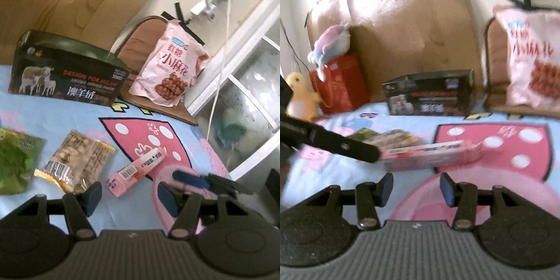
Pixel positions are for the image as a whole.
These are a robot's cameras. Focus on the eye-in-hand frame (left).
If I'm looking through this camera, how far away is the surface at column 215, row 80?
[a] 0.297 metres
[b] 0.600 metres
[b] 0.600 metres
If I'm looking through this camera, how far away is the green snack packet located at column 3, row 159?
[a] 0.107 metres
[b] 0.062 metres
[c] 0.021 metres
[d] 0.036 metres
[a] 0.107 metres
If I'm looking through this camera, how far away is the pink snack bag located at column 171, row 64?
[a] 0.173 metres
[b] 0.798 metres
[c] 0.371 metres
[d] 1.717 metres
[c] 0.371 metres
